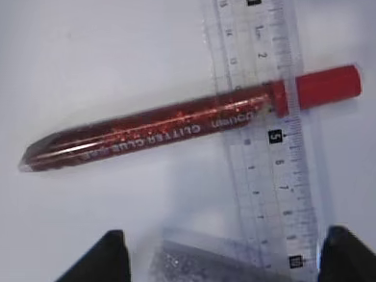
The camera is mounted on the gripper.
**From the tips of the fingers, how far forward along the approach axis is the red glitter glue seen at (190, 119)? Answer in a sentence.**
The axial distance from the jaws to the red glitter glue seen at (190, 119) is 7 cm.

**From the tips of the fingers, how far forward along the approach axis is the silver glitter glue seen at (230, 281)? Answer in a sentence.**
The axial distance from the jaws to the silver glitter glue seen at (230, 281) is 5 cm.

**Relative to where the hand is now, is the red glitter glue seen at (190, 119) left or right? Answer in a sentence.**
With respect to the fingers, the red glitter glue seen at (190, 119) is located on the left.

